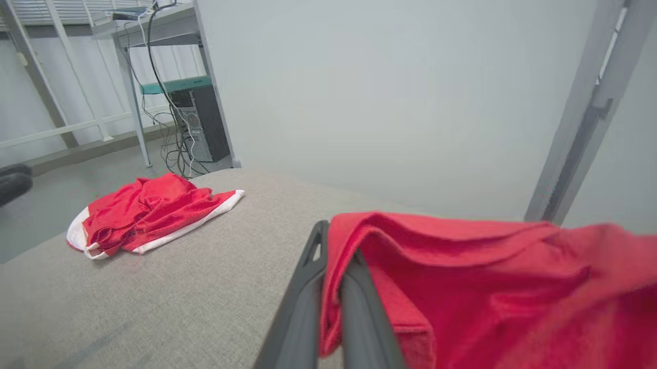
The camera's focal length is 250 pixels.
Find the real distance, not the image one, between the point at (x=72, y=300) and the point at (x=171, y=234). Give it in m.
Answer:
0.114 m
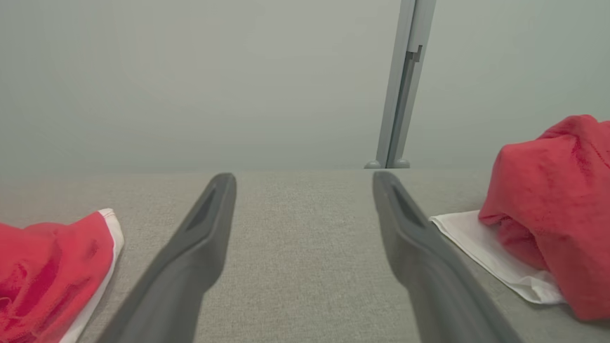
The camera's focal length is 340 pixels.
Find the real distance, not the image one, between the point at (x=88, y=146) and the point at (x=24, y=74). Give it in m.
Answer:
0.158 m
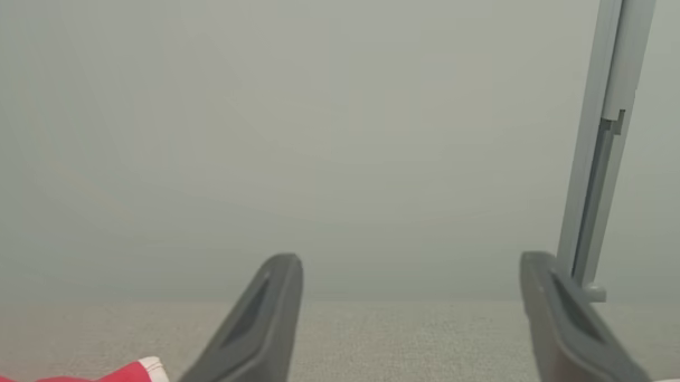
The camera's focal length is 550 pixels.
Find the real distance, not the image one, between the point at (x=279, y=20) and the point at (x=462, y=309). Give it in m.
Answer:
0.388 m
